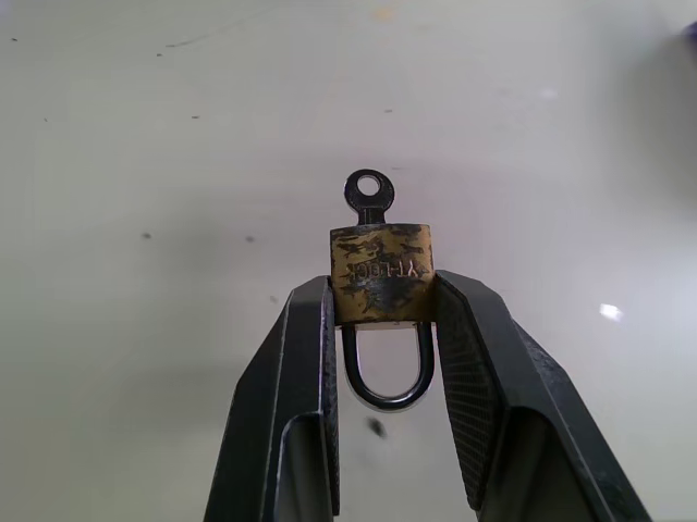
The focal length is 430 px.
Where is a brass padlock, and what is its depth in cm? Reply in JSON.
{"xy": [383, 274], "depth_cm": 9.5}
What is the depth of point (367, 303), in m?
0.095
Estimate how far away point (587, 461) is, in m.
0.056
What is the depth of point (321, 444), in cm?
6.4
